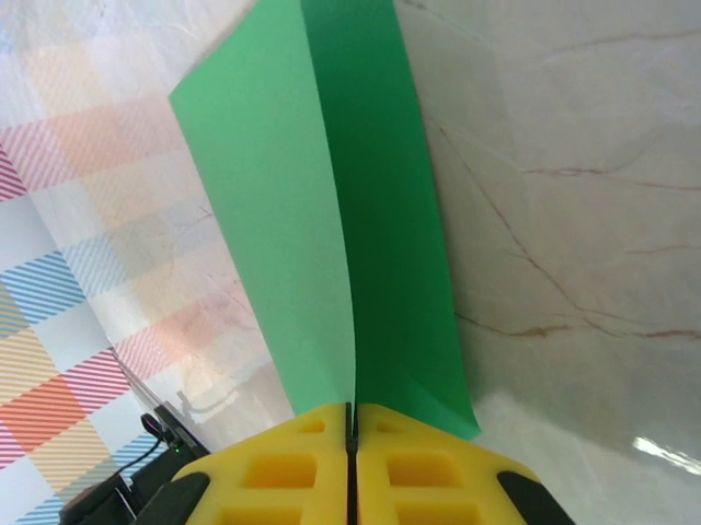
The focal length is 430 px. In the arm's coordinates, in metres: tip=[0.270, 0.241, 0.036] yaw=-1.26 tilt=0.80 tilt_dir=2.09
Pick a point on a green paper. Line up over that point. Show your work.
Green paper: pixel (410, 371)
Where the gripper would land: (397, 385)
Offset right in the image ≈ 0.001 m
Offset up in the image ≈ 0.003 m
Image right, in the arm's axes = (cos(yaw), sin(yaw)) = (cos(-1.26), sin(-1.26)) = (0.306, -0.952)
Image up, in the arm's axes = (-sin(yaw), cos(yaw)) = (0.952, 0.306)
Move = offset right × image right + offset up × image up = 0.001 × (0.306, -0.952) + 0.003 × (0.952, 0.306) = (0.003, 0.000) m
Target = tip + move = (0.270, 0.241) + (0.003, 0.000) = (0.273, 0.241) m
Distance to move = √(0.003² + 0.000²) = 0.003 m
Already lined up (within 0.02 m)? 0.003 < 0.02, so yes
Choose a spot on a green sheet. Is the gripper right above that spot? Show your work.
Green sheet: pixel (246, 108)
Where the gripper would land: (397, 385)
Offset right in the image ≈ -0.059 m
Offset up in the image ≈ 0.052 m
Image right, in the arm's axes = (cos(yaw), sin(yaw)) = (cos(-1.26), sin(-1.26)) = (0.306, -0.952)
Image up, in the arm's axes = (-sin(yaw), cos(yaw)) = (0.952, 0.306)
Move = offset right × image right + offset up × image up = -0.059 × (0.306, -0.952) + 0.052 × (0.952, 0.306) = (0.031, 0.072) m
Target = tip + move = (0.270, 0.241) + (0.031, 0.072) = (0.301, 0.313) m
Distance to move = √(0.031² + 0.072²) = 0.078 m
Lined up (within 0.02 m)? 0.078 ≥ 0.02, so no
